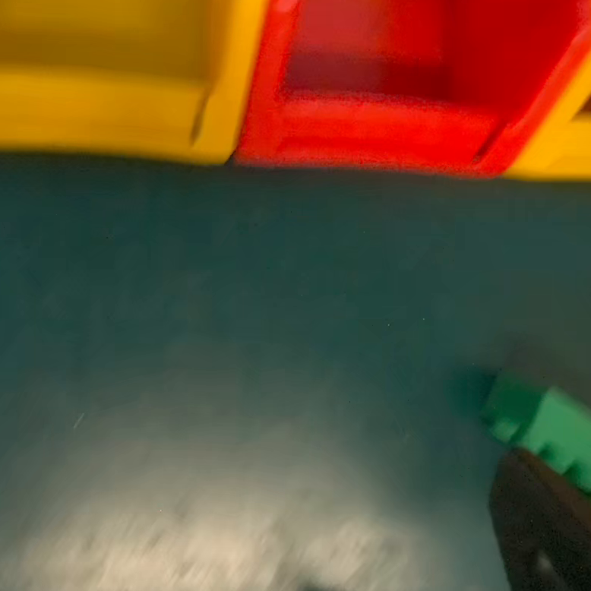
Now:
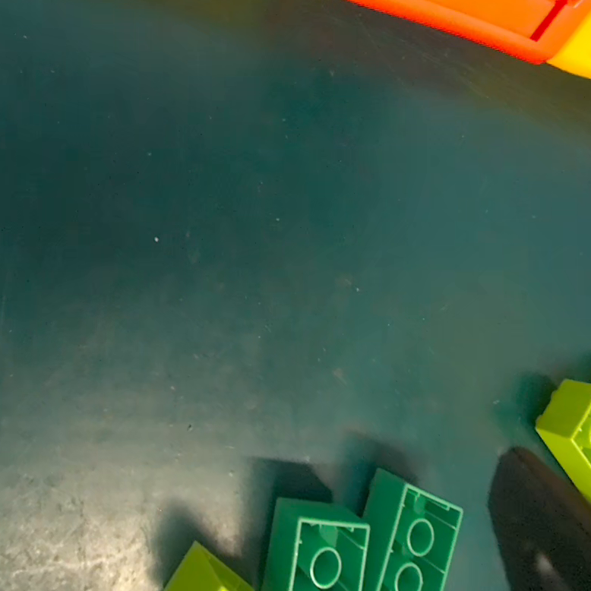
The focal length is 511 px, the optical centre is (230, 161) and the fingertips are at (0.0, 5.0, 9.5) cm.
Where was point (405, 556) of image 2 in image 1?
out of view
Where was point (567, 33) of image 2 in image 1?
[517, 148]
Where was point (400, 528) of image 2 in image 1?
out of view
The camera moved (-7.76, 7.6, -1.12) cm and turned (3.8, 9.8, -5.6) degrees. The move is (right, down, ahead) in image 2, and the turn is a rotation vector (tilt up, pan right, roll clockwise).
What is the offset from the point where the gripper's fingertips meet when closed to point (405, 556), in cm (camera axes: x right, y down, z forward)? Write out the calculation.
In image 1: out of view, so can't triangulate
Estimated depth ≈ 20.2 cm
Right of the camera ≈ 7.0 cm
Down from the camera ≈ 14.6 cm
Offset = (right, down, depth) − fingertips = (7.0, 14.6, 20.2) − (0.0, 5.0, 9.5) = (7.0, 9.6, 10.7) cm
Is that point where the fingertips would close? no
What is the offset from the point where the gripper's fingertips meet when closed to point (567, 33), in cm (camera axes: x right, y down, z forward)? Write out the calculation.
In image 1: (517, 148)
Lens distortion: small
Corrected for the turn = (517, 148) rotated by (-3.8, -9.8, 5.6) degrees = (410, 204)
Parallax in y = 204 − 33 = 171 px
Pixels from centre = 204 − 161 = 43 px
Depth = (focal length × move down − pixels from centre × move ahead) / parallax = (511 × 7.6 − 43 × (-1.12)) / 171 = (3883.6 − (-48.16)) / 171 = 3931.76 / 171 = 23.0 cm
Right of the camera ≈ 15.2 cm
Down from the camera ≈ -5.5 cm
Offset = (right, down, depth) − fingertips = (15.2, -5.5, 23.0) − (0.0, 5.0, 9.5) = (15.2, -10.5, 13.5) cm
Is that point where the fingertips would close? no
